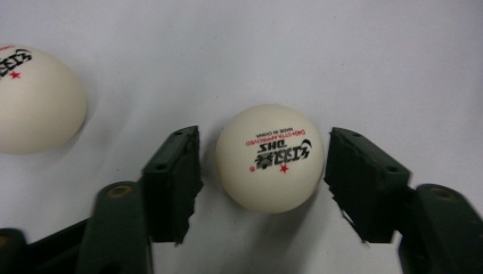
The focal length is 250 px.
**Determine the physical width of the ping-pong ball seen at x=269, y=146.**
3.5 centimetres

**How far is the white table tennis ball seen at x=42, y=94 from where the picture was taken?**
8.1 centimetres

